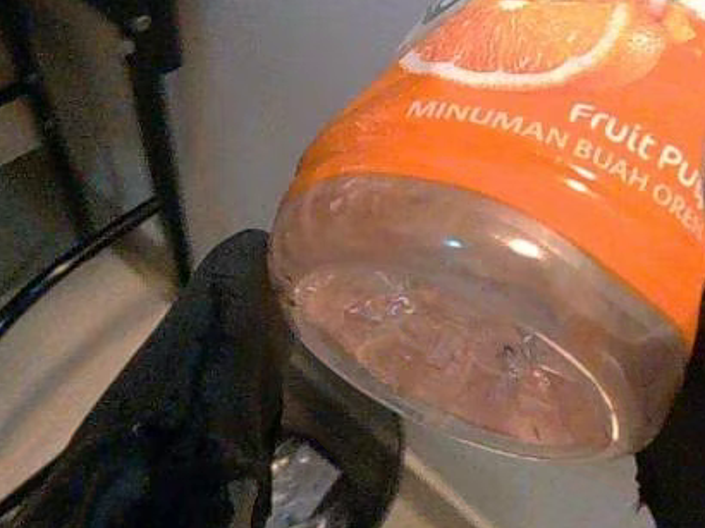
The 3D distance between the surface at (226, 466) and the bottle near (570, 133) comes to 4.7 cm.
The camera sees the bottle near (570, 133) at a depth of 6.9 cm.
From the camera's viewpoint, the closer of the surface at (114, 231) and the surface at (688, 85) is the surface at (688, 85).
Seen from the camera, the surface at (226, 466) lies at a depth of 6.8 cm.
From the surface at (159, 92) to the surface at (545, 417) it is 58.9 cm.
